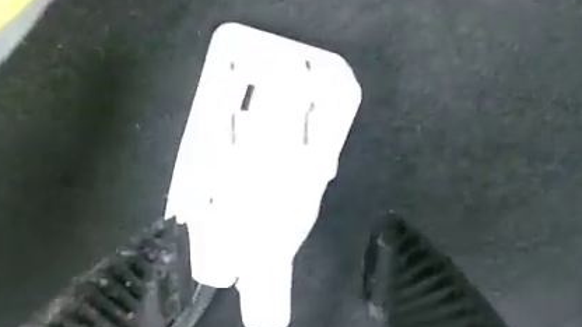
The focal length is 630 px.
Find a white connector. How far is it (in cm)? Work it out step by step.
Position in the image: (276, 98)
Edges: (216, 287), (294, 42)
Size in the image = √((294 - 216)² + (287 - 42)²) = 257 px
Real size ≈ 5.5 cm
Depth = focal length × real size / size in the image = 630 × 5.5 / 257 = 13.5 cm
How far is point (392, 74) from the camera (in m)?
0.14
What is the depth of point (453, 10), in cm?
12.9
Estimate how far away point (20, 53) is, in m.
0.14
